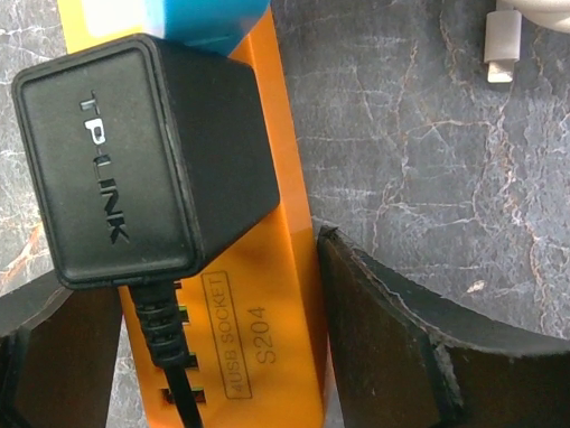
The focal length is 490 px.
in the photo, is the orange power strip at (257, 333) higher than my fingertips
No

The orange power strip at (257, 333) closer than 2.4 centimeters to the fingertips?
No

